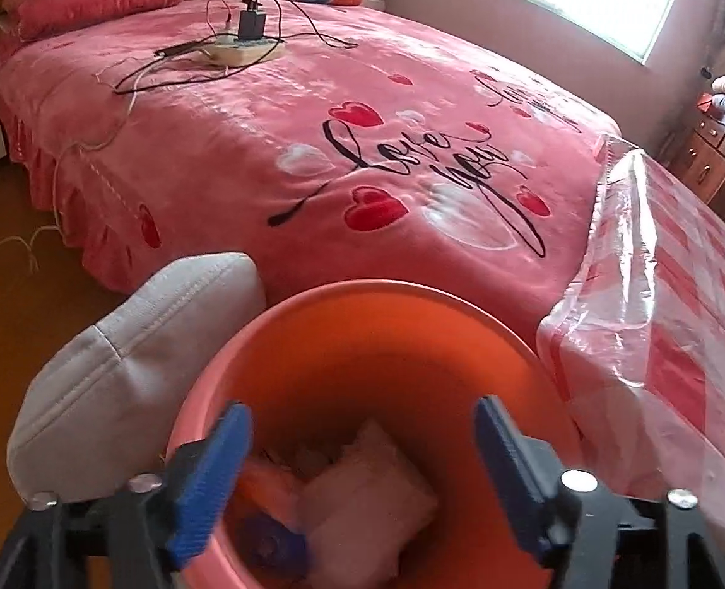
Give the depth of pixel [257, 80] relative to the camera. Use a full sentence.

The depth of pixel [257, 80] is 52.8 centimeters.

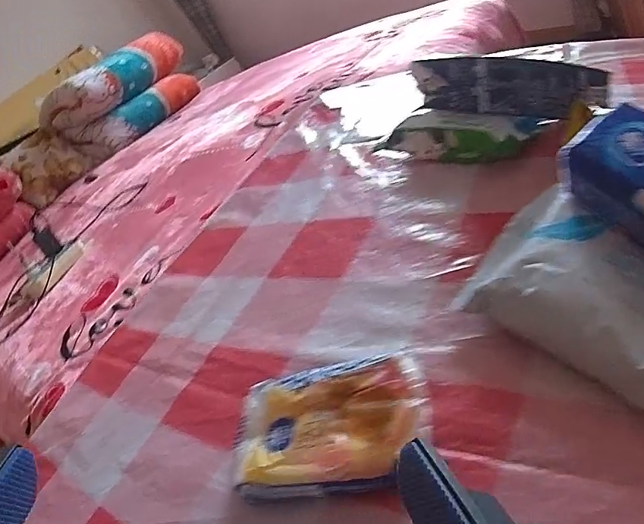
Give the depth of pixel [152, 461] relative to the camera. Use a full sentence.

The depth of pixel [152, 461] is 20.7 centimeters.

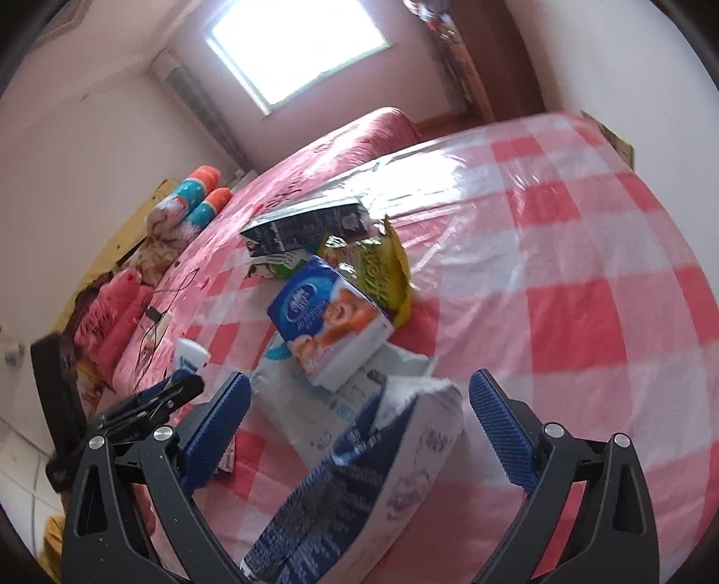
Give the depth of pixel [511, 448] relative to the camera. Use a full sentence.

The depth of pixel [511, 448] is 6.8 centimeters.

